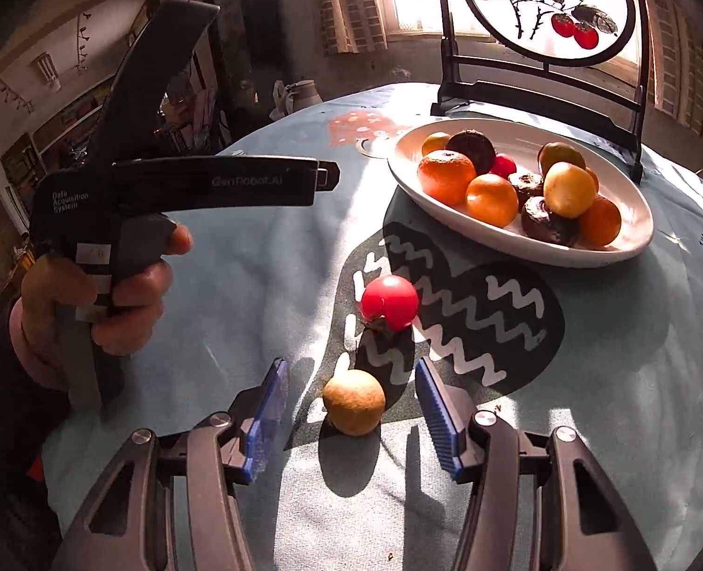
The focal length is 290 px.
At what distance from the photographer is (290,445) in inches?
4.68

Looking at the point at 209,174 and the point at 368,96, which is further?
the point at 368,96

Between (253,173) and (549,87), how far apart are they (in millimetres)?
1100

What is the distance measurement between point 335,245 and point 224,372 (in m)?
0.116

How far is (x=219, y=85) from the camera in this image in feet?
4.670

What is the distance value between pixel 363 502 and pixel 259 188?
0.448 ft

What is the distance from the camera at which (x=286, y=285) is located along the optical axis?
191 mm

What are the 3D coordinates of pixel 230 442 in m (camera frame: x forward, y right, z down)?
(0.067, -0.034, 0.044)

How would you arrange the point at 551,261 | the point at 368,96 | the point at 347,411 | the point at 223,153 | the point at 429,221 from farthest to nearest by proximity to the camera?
the point at 368,96, the point at 223,153, the point at 429,221, the point at 551,261, the point at 347,411

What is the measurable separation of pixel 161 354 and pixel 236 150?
0.344 m

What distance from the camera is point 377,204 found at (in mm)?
235

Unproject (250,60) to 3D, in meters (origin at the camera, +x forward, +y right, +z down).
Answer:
(1.125, -0.545, -1.218)

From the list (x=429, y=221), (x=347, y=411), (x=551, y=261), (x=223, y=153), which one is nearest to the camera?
(x=347, y=411)

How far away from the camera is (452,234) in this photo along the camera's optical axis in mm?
195

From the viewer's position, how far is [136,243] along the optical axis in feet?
0.356

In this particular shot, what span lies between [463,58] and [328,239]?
1.423 ft

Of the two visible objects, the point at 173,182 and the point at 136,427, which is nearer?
the point at 173,182

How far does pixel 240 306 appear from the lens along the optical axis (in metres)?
0.185

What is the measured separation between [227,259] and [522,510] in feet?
0.846

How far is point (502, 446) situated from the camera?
60mm

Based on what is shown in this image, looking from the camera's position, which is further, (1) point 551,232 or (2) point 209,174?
(1) point 551,232

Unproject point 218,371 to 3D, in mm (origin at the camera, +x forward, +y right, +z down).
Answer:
(153, -79, 51)

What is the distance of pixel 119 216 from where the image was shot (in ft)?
0.261
